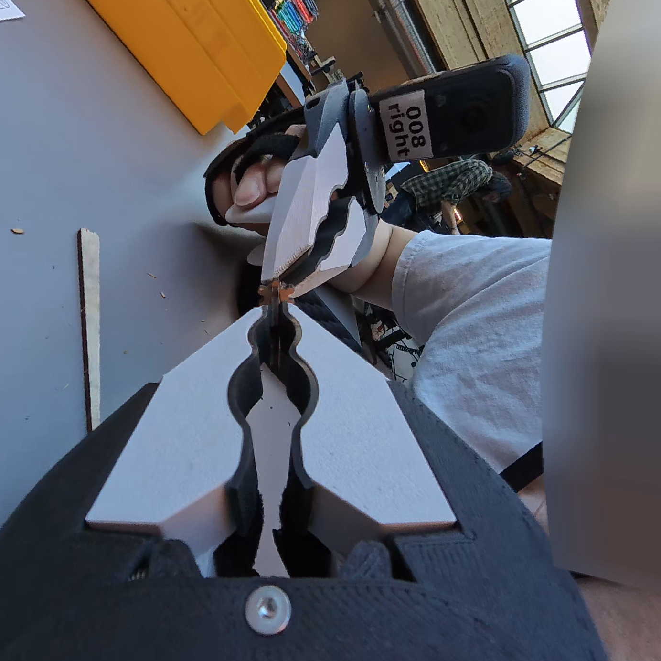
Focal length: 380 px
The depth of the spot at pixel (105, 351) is 14 centimeters.
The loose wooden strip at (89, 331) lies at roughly 13 centimeters from the camera.
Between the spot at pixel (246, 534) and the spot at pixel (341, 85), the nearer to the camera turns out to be the spot at pixel (246, 534).
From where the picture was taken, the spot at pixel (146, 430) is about 8 centimeters away.
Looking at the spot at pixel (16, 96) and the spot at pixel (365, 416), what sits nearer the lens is the spot at pixel (365, 416).
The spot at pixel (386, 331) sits 326 centimeters from the camera.
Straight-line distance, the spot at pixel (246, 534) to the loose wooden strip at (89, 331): 10 centimeters.
